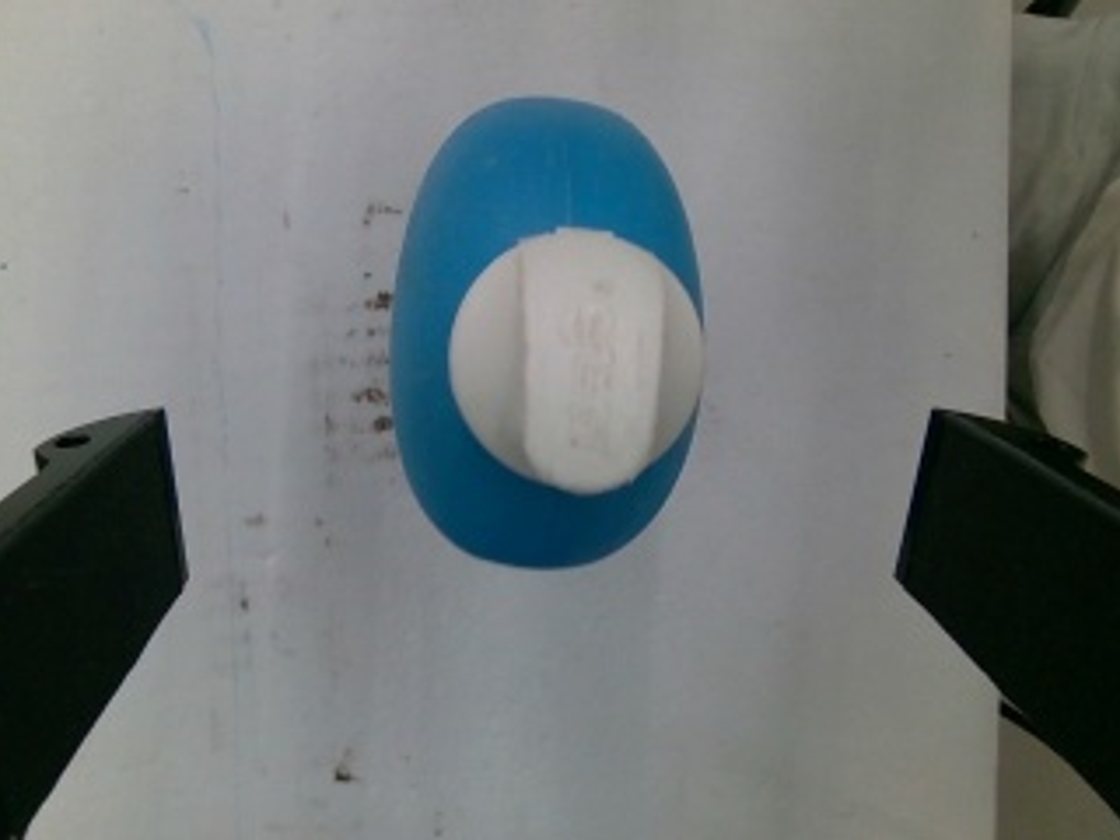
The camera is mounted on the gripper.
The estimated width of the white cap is 3.2 cm.
